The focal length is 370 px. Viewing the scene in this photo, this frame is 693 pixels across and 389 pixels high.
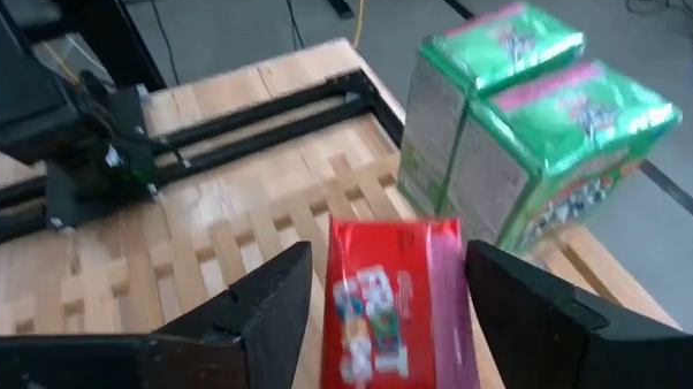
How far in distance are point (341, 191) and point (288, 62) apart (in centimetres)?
41.7

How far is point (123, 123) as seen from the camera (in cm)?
50.5

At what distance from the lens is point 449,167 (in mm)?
187

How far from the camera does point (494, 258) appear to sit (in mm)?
89

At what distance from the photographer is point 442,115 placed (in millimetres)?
177

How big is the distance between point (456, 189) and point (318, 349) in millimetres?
119

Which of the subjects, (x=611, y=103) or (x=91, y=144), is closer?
(x=611, y=103)

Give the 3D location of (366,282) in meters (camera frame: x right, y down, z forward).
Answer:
(0.005, 0.023, 0.099)

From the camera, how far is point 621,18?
2073mm

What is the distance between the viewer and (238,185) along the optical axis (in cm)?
48.5

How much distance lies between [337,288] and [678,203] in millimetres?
1824

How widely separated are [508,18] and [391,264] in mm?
147

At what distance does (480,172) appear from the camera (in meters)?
0.157

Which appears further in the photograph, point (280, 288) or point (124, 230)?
point (124, 230)

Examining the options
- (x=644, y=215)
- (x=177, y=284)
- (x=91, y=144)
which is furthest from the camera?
(x=644, y=215)

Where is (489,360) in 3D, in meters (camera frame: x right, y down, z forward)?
(0.080, 0.093, 0.206)

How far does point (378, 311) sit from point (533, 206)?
8.7cm

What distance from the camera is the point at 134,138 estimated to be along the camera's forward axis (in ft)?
1.529

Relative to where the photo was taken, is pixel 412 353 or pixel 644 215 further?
pixel 644 215

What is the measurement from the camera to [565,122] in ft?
0.455

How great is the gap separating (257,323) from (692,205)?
74.25 inches

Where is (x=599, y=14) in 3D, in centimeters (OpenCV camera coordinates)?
(148.2, -105.7, 211.1)

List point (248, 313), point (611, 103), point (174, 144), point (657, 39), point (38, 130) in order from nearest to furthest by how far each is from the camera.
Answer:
point (248, 313), point (611, 103), point (38, 130), point (174, 144), point (657, 39)
